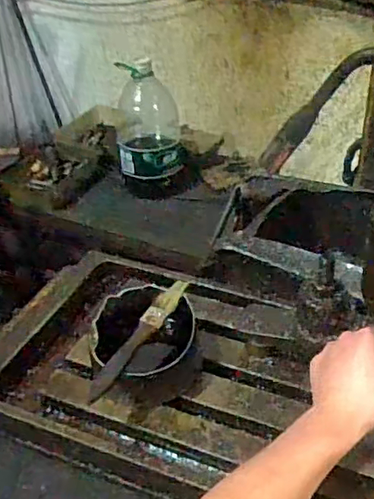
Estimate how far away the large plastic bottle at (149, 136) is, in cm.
157.8
